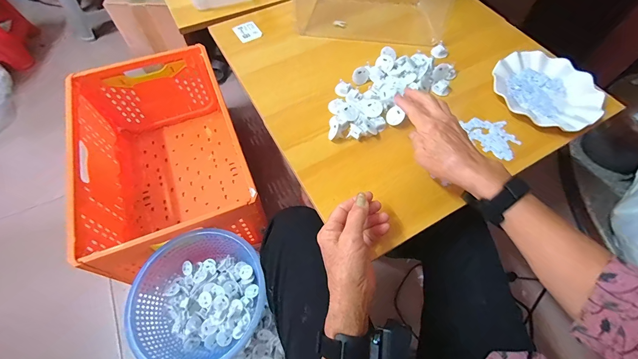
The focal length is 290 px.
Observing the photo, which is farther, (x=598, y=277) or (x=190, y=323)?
(x=190, y=323)

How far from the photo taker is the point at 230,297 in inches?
25.91

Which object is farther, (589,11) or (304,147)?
(589,11)

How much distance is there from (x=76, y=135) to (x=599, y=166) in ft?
5.261

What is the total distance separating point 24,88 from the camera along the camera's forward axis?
3.814 feet

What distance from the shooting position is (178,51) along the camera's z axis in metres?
0.905

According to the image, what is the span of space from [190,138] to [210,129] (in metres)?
0.083

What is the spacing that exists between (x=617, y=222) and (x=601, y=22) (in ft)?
2.519

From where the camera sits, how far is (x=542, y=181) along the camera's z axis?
0.987m

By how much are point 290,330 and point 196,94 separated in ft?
3.091

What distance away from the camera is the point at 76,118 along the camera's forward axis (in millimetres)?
798

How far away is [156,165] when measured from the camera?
1.041 metres

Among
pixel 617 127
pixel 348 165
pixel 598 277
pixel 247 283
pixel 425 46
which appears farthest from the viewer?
pixel 617 127

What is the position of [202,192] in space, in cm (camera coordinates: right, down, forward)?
(-39.8, 4.6, 99.6)

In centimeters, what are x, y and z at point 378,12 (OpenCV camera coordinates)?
(13.5, -38.2, 66.5)

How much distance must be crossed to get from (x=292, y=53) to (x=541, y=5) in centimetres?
109.8

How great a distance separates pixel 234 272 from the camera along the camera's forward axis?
688 mm

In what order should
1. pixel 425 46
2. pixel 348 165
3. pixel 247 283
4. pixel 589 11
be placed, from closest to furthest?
pixel 348 165 < pixel 425 46 < pixel 247 283 < pixel 589 11

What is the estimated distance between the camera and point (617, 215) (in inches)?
32.06

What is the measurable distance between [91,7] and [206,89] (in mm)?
802

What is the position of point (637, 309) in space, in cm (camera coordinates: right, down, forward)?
(28.7, 11.7, 26.3)

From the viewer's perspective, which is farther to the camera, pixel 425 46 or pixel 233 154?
pixel 233 154

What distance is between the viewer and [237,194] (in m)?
0.978
